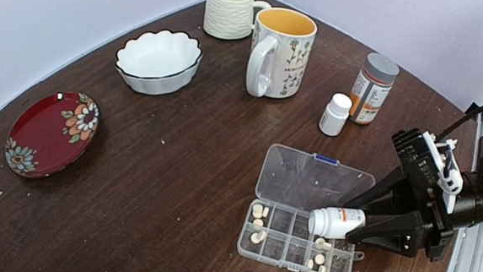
Prompt: Answer right or left: where is the white bowl at 156,63 relative to the white bottle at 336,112 in the photo?
Options: right | left
Response: left

Prompt: Is the width of the white bottle over 0.016 m?
Options: No | Yes
Response: Yes

Prompt: Taking the grey cap at 379,66 as the starting point, is the white bottle up or down in the frame?
Options: up | down
Response: down

Prompt: Where the grey cap at 379,66 currently is, that's where the white bowl at 156,63 should go; what's the move in the camera's left/right, up/down and forward/back directions?
Options: right by 0.340 m, then down by 0.035 m, then back by 0.092 m | left by 0.340 m, then down by 0.035 m, then back by 0.092 m | right by 0.340 m, then up by 0.035 m, then back by 0.092 m | left by 0.340 m, then up by 0.035 m, then back by 0.092 m
Response: right by 0.340 m, then down by 0.035 m, then back by 0.092 m

